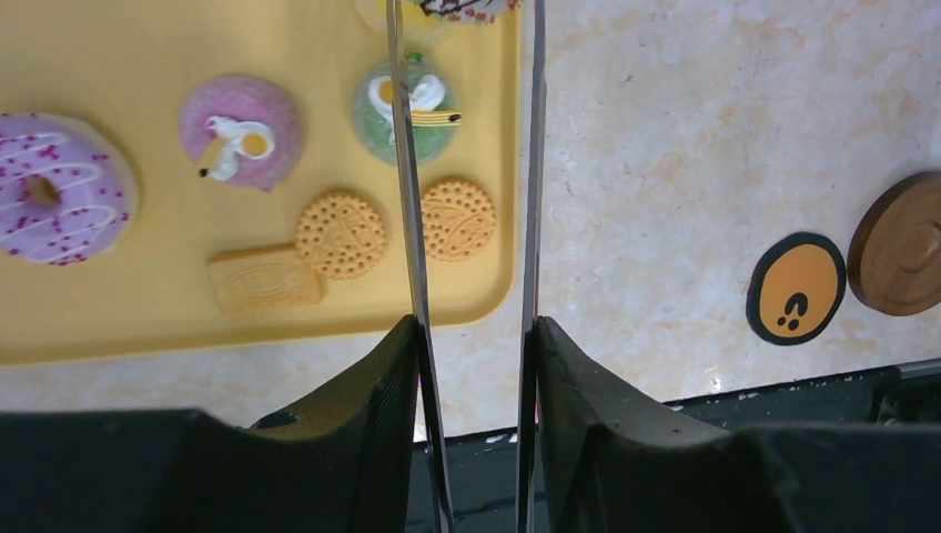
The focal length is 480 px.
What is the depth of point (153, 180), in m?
0.246
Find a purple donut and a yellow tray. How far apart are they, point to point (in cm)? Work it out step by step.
Purple donut: at (67, 178), depth ~ 21.1 cm
Yellow tray: at (105, 61), depth ~ 22.6 cm
Difference in the image plane ~ 5.9 cm
Depth difference = 22.6 - 21.1 = 1.5 cm
Distance = sqrt(difference in the image plane**2 + depth difference**2) = sqrt(5.9**2 + 1.5**2) = 6.1 cm
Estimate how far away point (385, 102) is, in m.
0.225
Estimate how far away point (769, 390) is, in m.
0.381
